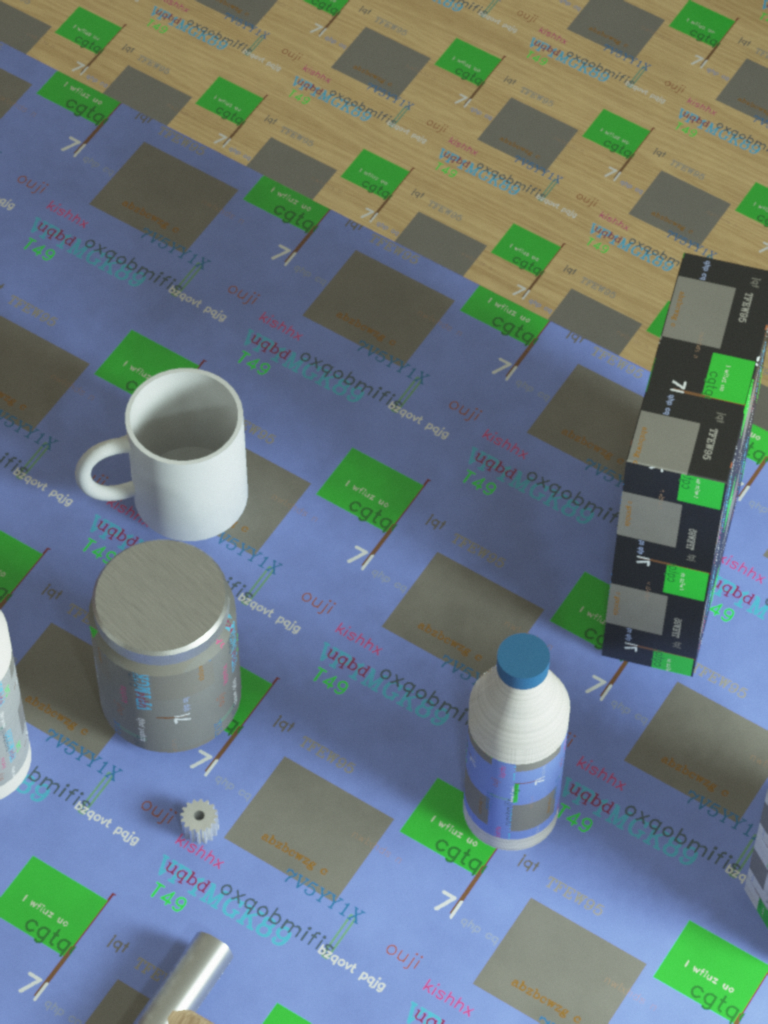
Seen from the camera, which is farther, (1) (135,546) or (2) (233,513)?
(2) (233,513)

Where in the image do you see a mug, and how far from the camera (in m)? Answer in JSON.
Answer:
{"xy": [179, 432], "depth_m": 2.021}

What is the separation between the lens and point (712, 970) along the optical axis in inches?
72.29

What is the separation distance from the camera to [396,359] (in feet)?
6.83

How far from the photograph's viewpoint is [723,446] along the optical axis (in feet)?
5.82

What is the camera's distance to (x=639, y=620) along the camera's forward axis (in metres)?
1.91

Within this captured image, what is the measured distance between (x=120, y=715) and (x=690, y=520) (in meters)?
0.37

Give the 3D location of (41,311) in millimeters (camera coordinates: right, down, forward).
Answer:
(-235, -138, 2102)

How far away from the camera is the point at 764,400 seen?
3.01 metres

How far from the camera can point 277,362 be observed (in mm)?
2080

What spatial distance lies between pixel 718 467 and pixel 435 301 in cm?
39.6

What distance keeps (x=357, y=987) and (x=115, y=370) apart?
1.581 feet

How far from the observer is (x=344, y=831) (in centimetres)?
188.6

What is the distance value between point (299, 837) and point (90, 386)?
1.212 ft

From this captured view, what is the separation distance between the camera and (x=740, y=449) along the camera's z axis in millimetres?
1853

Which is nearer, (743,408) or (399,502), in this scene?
(743,408)

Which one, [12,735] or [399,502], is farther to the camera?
[399,502]

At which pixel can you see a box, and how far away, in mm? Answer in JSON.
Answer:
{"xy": [687, 464], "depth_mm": 1766}

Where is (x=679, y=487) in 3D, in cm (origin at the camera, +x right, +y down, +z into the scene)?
(17.1, -1.4, 177.6)
